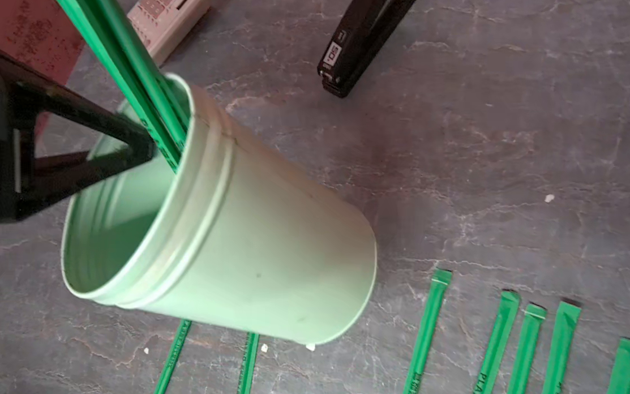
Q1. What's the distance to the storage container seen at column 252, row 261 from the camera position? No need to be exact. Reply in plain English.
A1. The distance from the camera to the storage container seen at column 252, row 261 is 0.18m.

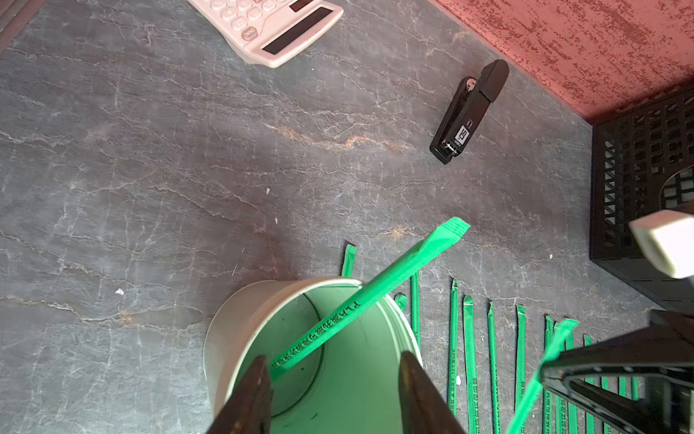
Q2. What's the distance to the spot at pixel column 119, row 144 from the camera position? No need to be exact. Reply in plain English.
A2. The distance from the camera to the spot at pixel column 119, row 144 is 0.26m.

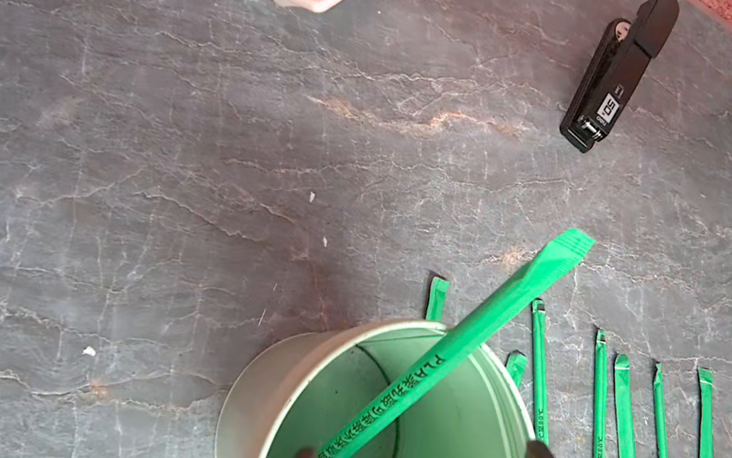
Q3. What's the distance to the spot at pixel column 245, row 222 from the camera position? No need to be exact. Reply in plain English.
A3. The distance from the camera to the spot at pixel column 245, row 222 is 0.32m.

